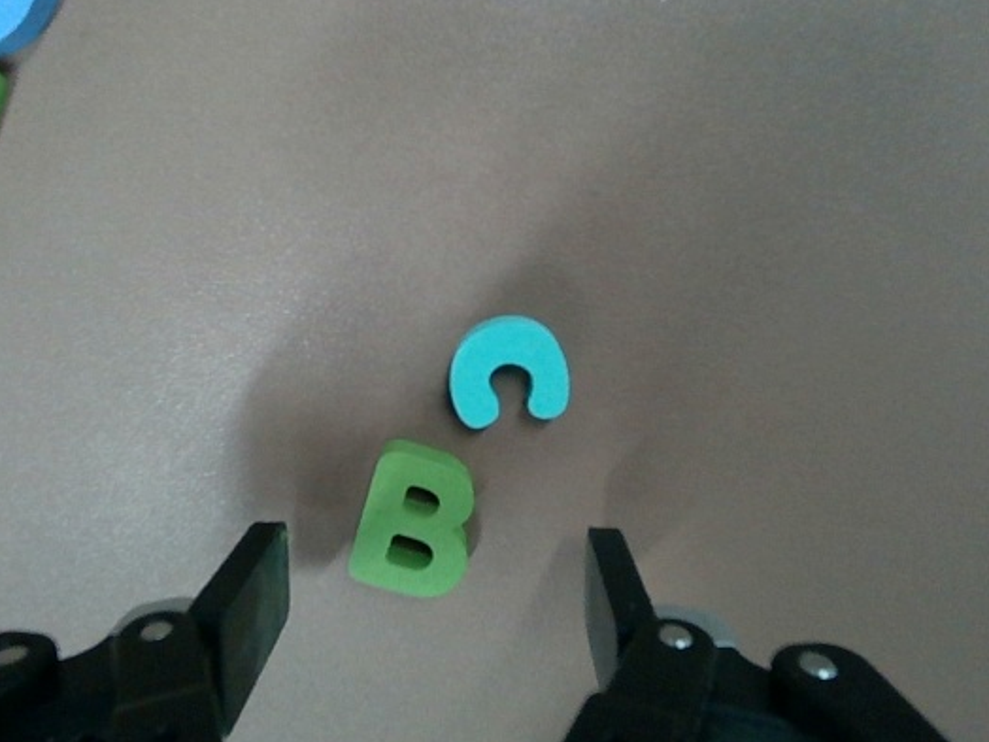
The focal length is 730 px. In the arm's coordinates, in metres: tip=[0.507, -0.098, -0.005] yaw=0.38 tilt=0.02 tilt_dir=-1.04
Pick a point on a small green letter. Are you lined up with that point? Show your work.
Small green letter: pixel (410, 544)
Going straight down, the gripper lands at: (435, 579)
Gap right in the image: about -0.005 m
Gap up in the image: about 0.009 m
Image right, in the arm's axes = (cos(yaw), sin(yaw)) = (cos(0.38), sin(0.38)) = (0.929, 0.371)
Image up, in the arm's axes = (-sin(yaw), cos(yaw)) = (-0.371, 0.929)
Move = gap right * image right + gap up * image up = -0.005 * (0.929, 0.371) + 0.009 * (-0.371, 0.929) = (-0.008, 0.007) m
New position = tip + move = (0.507, -0.098) + (-0.008, 0.007) = (0.499, -0.091) m
Distance to move = sqrt((-0.008)^2 + 0.007^2) = 0.011 m
Lined up (within 0.02 m)? 0.011 < 0.02, so yes
